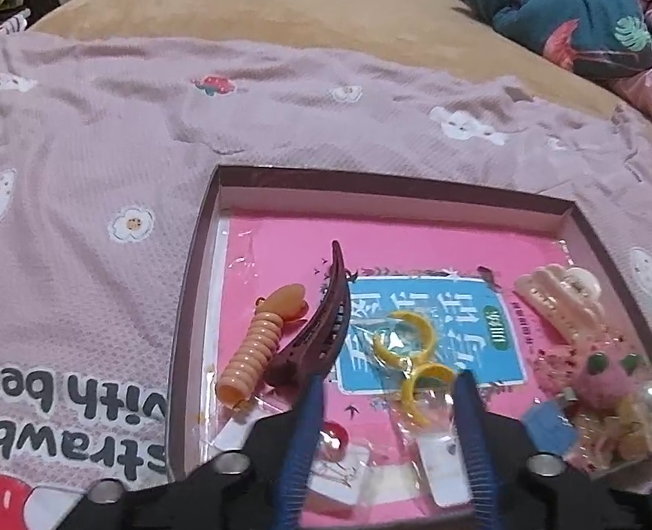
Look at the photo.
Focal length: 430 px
distance from camera to point (238, 77)	447 mm
point (520, 219) distance to camera	335 mm
point (84, 109) distance to camera	366 mm
camera depth of point (531, 7)	864 mm
point (238, 77) / point (637, 236) distance	468 mm
depth at point (527, 246)	329 mm
distance camera to point (637, 236)	353 mm
point (647, 453) observed depth	171 mm
